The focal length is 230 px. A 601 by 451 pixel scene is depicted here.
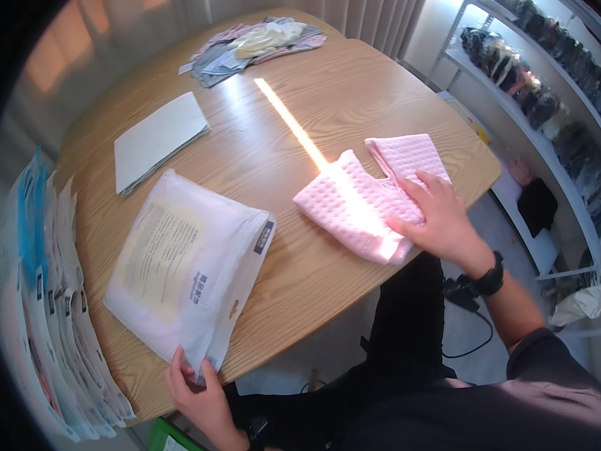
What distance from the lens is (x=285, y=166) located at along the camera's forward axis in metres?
0.380

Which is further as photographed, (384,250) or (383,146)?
(383,146)

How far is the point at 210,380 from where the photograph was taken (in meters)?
0.249

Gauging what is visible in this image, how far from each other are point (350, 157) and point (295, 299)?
233 mm

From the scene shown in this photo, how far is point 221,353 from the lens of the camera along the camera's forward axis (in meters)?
0.286

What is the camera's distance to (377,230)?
30.8 cm

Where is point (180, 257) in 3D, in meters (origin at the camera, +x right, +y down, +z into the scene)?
(-0.173, 0.043, 0.296)

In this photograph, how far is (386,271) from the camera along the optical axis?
0.319 m

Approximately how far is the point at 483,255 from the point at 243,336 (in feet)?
1.160

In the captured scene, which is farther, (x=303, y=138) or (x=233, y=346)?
(x=303, y=138)

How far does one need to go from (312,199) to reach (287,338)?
201 millimetres

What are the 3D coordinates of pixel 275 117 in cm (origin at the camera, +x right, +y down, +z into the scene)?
(-5.5, -21.1, 41.7)

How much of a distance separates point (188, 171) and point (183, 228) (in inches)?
5.20

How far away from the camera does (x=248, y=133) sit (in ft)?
1.337

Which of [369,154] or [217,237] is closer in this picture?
[217,237]

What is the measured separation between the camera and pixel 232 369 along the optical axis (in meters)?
0.284

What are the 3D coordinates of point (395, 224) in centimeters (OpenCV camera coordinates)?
(13.6, -0.1, 31.5)

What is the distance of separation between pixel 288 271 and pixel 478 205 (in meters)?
1.294

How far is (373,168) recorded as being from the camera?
1.224 ft

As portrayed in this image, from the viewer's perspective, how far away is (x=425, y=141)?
36.5cm

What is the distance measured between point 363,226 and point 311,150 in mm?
168
